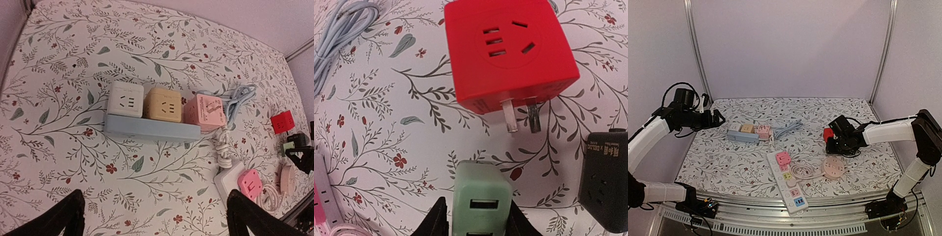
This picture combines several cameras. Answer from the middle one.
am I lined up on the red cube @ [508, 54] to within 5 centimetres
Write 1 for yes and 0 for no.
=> 0
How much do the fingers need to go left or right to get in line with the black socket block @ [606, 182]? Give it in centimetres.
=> right by 7.7
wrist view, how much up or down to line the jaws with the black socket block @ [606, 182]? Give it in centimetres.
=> up by 2.3
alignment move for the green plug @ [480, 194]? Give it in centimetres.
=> right by 0.3; up by 2.8
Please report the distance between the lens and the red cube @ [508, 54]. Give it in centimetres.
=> 6.9
